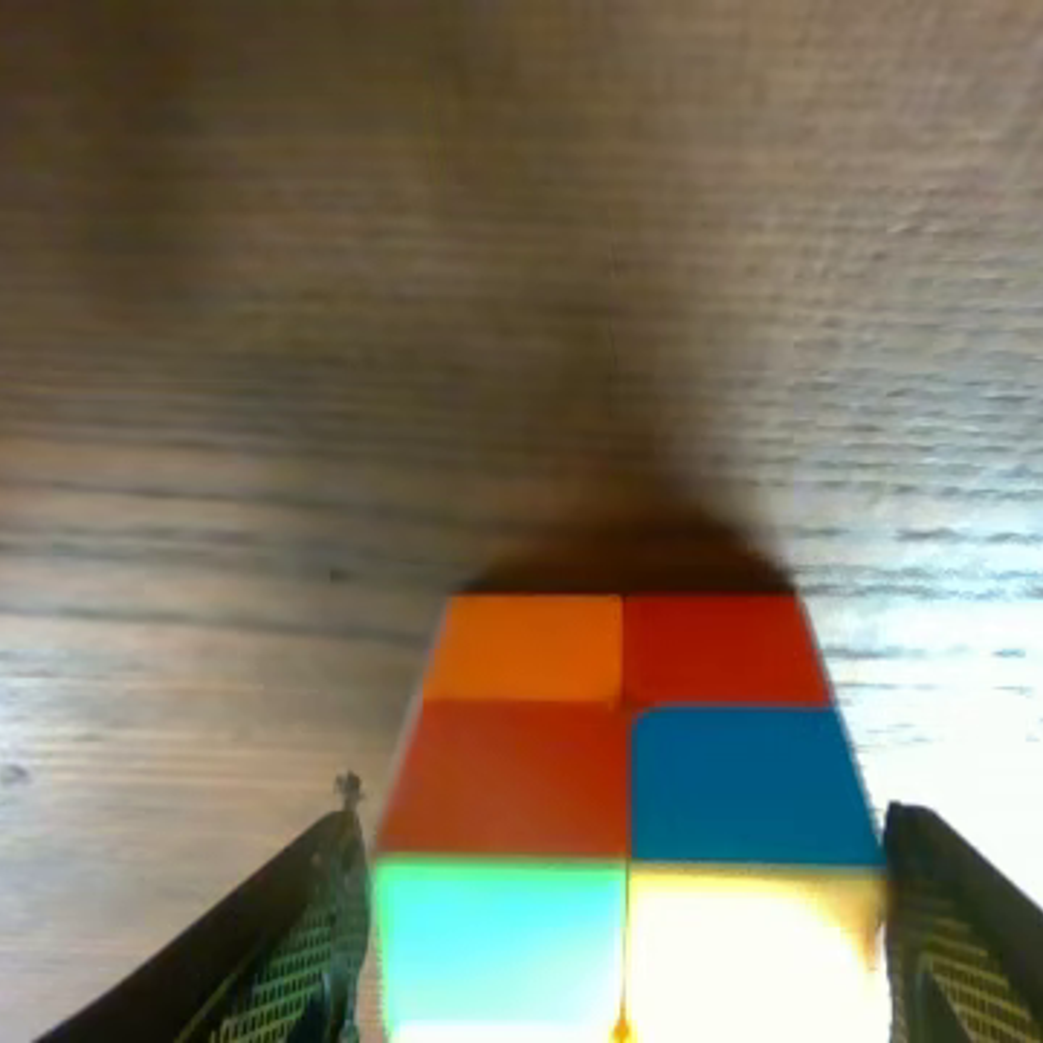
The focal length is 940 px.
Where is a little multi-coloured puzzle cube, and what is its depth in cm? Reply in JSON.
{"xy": [630, 864], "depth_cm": 8.9}
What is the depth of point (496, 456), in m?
0.12
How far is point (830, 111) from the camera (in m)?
0.11
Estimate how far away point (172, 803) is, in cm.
15.2
